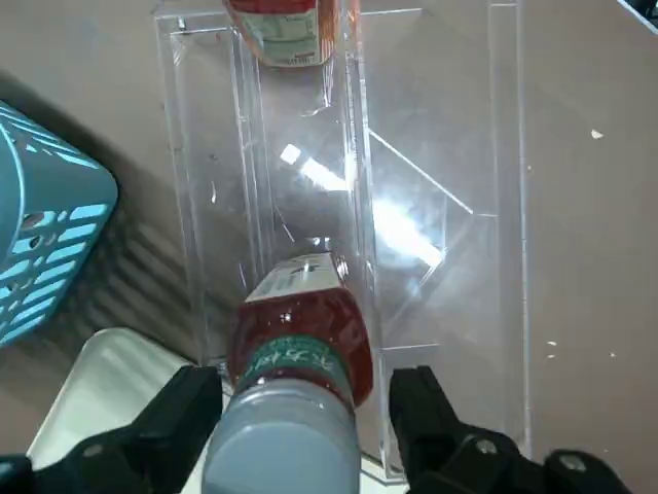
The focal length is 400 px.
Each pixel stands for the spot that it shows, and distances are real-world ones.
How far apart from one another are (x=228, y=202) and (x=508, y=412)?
33.7 centimetres

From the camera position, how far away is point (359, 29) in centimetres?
34.5

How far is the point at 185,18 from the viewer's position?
1.121 ft

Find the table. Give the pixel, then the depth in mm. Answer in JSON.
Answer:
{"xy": [586, 206], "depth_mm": 365}

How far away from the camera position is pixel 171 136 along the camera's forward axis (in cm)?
35.4

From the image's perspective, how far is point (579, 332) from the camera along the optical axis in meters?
0.380

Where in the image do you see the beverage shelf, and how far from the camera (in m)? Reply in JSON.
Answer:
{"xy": [432, 238], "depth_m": 0.368}

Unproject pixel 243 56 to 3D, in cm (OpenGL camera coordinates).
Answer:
(-7.8, 17.1, -34.6)

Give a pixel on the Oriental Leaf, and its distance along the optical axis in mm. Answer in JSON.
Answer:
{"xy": [298, 333], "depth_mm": 150}

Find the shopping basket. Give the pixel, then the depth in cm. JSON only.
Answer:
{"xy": [41, 238], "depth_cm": 25.7}

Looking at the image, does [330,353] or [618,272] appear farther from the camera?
[618,272]

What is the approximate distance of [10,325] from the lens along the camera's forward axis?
0.295m

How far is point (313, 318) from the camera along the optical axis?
159 mm

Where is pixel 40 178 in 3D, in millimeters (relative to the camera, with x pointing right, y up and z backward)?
(-165, 41, -223)

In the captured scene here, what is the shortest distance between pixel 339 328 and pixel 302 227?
0.214 m

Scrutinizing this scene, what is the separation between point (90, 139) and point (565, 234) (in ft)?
1.453

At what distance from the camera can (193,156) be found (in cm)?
35.6

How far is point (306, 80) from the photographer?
1.145 ft

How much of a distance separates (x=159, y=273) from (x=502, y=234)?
320 mm

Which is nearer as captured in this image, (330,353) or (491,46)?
(330,353)
